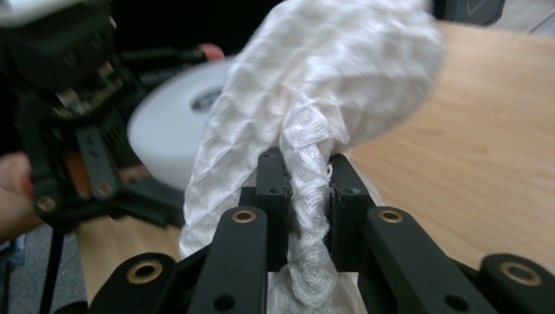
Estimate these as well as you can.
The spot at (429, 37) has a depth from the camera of 91 mm.
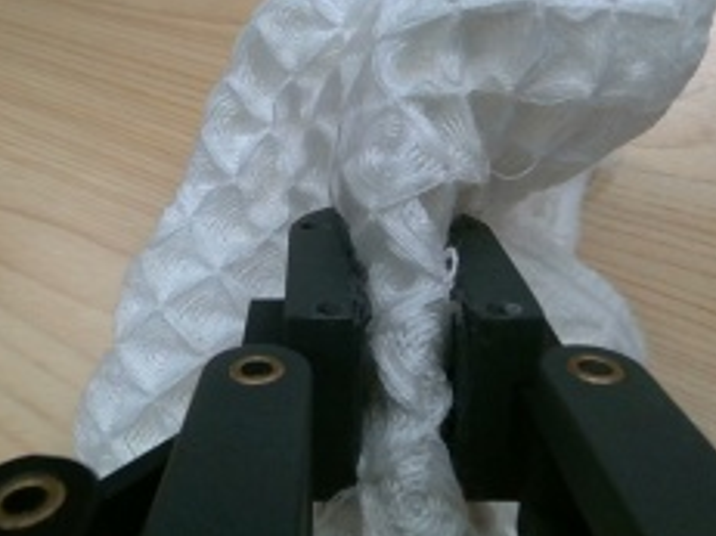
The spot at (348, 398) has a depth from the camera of 80 mm.
